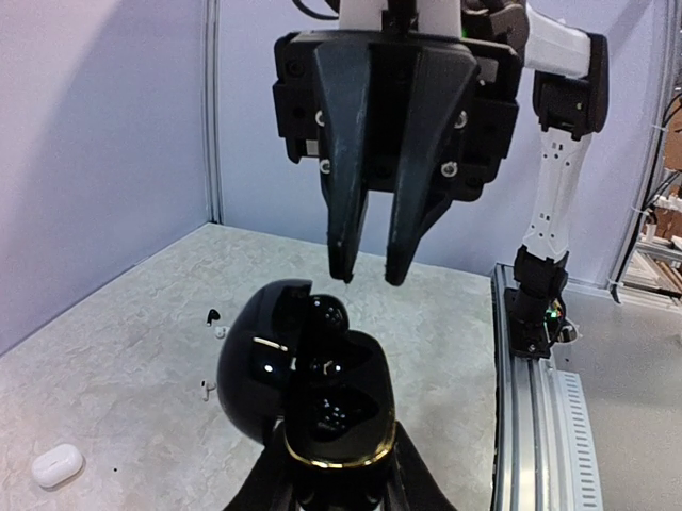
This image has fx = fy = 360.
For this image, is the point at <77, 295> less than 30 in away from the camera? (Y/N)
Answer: Y
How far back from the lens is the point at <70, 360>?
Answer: About 422 mm.
